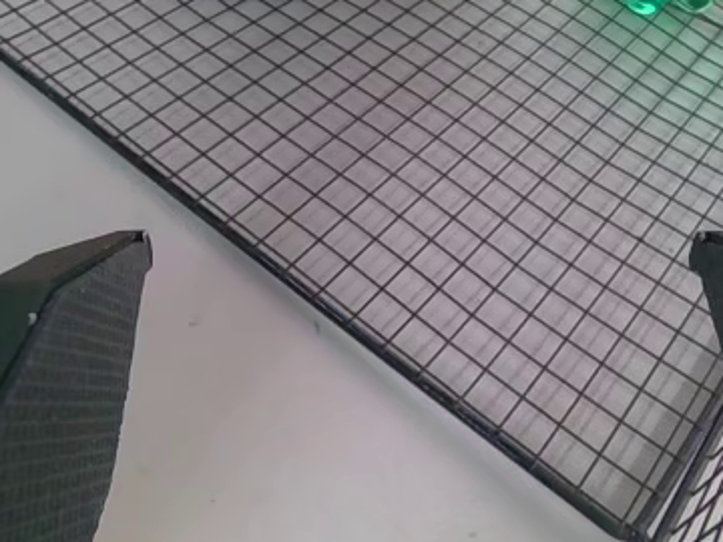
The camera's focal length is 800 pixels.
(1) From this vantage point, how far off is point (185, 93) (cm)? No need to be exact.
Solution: Maybe 27 centimeters.
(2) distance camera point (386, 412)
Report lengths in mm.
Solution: 221 millimeters.
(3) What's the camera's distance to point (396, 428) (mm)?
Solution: Roughly 220 millimeters from the viewpoint.
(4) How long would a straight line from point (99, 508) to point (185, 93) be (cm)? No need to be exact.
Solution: About 21 centimeters apart.
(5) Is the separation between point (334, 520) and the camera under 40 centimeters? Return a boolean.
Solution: True
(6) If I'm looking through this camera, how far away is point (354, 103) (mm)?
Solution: It's 285 millimeters away.
